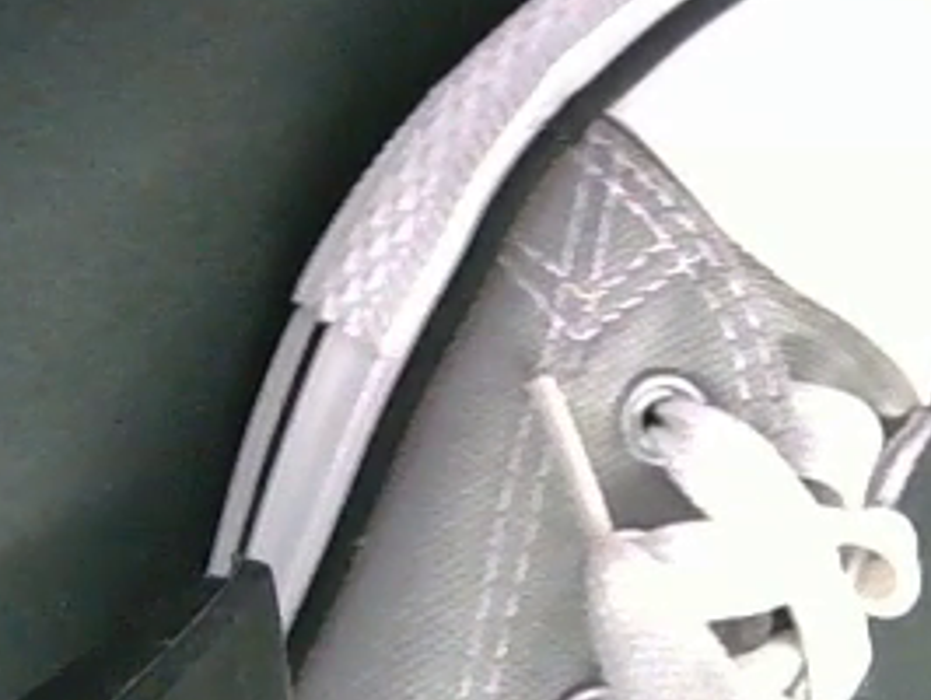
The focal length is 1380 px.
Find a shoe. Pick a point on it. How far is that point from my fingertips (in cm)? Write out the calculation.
Where the fingertips would meet: pixel (684, 653), depth: about 9.6 cm
Shoe: pixel (596, 414), depth: about 14.1 cm
Forward = object depth - fingertip depth = 14.1 - 9.6 = 4.5 cm
Right of the fingertips: about -0.9 cm
Down from the fingertips: about -0.9 cm
Distance = sqrt(forward^2 + right^2 + down^2) = sqrt(4.5^2 + (-0.9)^2 + (-0.9)^2) = 4.7 cm
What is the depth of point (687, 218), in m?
0.147
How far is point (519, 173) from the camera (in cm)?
14.6
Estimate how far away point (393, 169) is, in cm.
15.3
